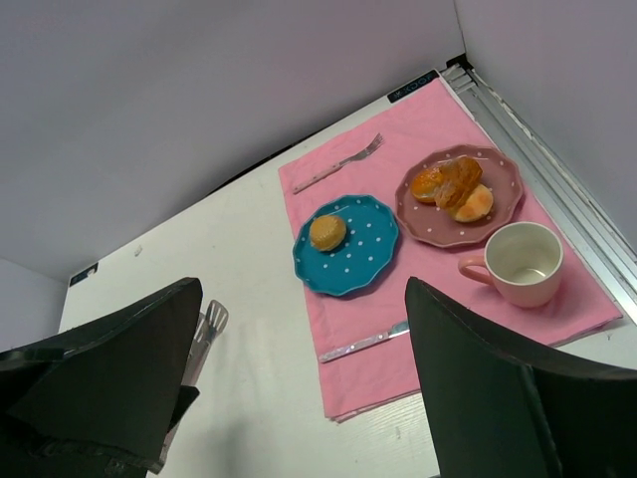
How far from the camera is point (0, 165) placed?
811 mm

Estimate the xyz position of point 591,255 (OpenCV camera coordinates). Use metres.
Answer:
(0.366, 0.014, 0.518)

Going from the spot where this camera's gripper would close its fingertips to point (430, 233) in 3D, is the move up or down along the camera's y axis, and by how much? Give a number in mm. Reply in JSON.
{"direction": "up", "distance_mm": 35}

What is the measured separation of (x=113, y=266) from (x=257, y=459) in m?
0.683

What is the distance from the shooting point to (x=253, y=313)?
0.720 meters

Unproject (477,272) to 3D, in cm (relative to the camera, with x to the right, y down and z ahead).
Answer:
(21.1, 3.7, 51.7)

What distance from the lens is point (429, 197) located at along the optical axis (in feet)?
2.001

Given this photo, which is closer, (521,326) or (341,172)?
(521,326)

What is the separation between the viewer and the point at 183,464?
0.636m

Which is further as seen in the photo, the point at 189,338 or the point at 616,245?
the point at 616,245

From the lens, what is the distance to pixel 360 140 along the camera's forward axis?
0.804 metres

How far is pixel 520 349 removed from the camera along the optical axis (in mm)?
83

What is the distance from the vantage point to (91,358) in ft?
0.255

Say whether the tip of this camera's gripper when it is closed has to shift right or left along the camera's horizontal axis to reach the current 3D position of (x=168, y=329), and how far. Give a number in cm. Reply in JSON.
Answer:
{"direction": "left", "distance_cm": 3.9}

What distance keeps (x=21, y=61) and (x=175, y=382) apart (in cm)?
81.3

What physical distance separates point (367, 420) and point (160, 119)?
69.6 cm

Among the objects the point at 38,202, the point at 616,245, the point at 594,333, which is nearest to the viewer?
the point at 594,333

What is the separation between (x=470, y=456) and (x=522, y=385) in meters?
0.033

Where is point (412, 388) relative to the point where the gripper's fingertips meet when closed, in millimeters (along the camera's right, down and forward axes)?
(133, 178, 375)

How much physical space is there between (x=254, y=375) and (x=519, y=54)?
65.7 centimetres

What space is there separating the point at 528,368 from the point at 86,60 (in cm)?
84.9

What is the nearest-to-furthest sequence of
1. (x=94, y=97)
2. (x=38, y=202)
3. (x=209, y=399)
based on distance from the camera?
1. (x=209, y=399)
2. (x=94, y=97)
3. (x=38, y=202)

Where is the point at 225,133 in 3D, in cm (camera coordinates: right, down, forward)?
(-20.8, -24.7, 86.5)

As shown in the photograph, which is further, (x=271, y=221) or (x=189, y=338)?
(x=271, y=221)

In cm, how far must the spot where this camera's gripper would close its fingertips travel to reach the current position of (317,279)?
53.1

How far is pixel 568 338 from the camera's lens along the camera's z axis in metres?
0.465

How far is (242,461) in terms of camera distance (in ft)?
1.938
